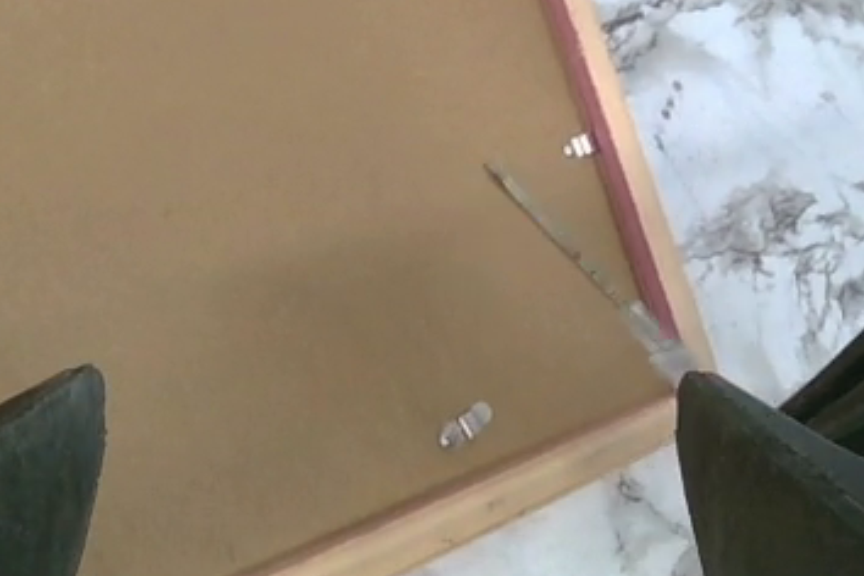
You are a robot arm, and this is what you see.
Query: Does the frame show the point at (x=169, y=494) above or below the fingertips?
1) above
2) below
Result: 2
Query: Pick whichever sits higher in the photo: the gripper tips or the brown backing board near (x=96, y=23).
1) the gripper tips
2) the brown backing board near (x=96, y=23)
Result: 2
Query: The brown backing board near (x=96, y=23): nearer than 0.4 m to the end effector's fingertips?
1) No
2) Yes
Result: 2
